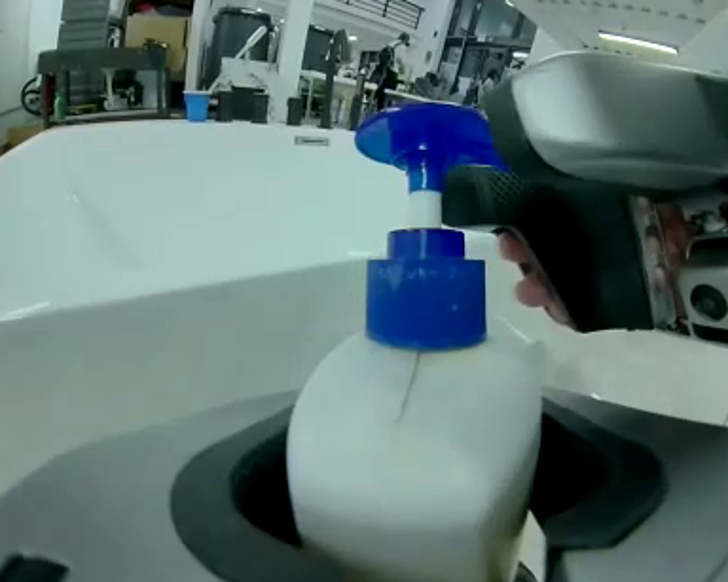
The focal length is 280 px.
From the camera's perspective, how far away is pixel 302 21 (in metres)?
2.000

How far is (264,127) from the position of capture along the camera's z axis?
702mm

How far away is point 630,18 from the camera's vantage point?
5.271 feet

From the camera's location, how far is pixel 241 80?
1855mm

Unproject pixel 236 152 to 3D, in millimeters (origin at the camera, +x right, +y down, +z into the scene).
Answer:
(-344, -343, 678)

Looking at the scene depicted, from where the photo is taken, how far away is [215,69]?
2.239 m

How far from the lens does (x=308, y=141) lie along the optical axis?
2.523 ft

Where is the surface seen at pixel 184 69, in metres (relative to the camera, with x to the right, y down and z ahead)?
(-1.787, -1.941, 2.051)

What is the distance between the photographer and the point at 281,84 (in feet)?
7.706

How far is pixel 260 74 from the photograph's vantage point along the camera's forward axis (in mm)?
1877

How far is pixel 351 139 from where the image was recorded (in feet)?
2.732
